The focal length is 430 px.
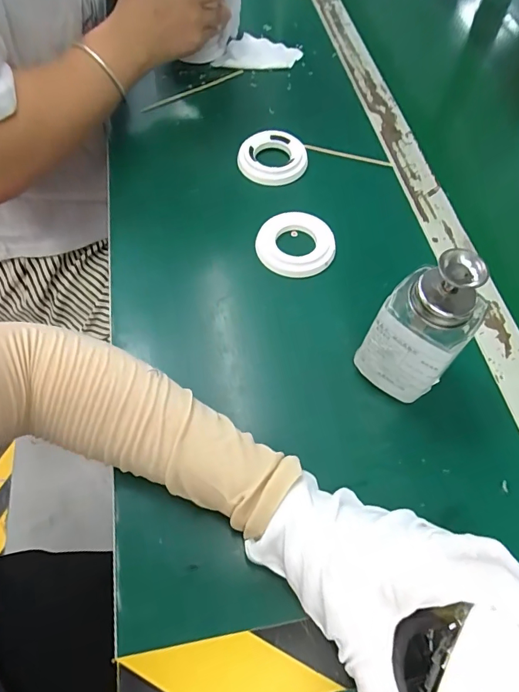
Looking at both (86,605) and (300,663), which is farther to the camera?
(86,605)

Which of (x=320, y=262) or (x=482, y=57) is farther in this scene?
(x=482, y=57)

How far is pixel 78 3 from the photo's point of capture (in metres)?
0.456

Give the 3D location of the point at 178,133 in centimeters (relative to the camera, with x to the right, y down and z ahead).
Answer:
(-10.0, -26.2, 52.9)

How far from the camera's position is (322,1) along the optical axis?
66.3cm

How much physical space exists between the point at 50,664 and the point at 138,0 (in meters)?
0.656

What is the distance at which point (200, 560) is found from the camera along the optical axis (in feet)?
0.912

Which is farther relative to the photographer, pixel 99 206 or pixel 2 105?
pixel 99 206

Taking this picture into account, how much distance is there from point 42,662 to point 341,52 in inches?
30.80

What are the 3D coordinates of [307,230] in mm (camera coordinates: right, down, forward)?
(46, -110, 412)

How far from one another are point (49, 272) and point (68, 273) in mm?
25

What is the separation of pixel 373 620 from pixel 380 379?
15.9cm

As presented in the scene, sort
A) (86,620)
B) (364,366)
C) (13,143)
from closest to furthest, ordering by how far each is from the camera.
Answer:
(364,366)
(13,143)
(86,620)

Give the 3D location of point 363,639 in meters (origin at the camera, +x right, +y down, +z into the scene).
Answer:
(0.052, 0.146, 0.214)

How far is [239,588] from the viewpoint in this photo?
0.270 m

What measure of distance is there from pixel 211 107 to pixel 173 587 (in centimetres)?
51.1

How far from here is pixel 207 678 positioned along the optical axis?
24.8 centimetres

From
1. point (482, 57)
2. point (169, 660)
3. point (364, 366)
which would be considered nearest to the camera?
point (169, 660)

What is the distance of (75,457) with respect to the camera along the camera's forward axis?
3.477 ft

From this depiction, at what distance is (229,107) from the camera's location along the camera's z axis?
1.718 ft

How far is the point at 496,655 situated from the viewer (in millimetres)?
194

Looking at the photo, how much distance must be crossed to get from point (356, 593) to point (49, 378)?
0.212m

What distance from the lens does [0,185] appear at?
1.313 feet
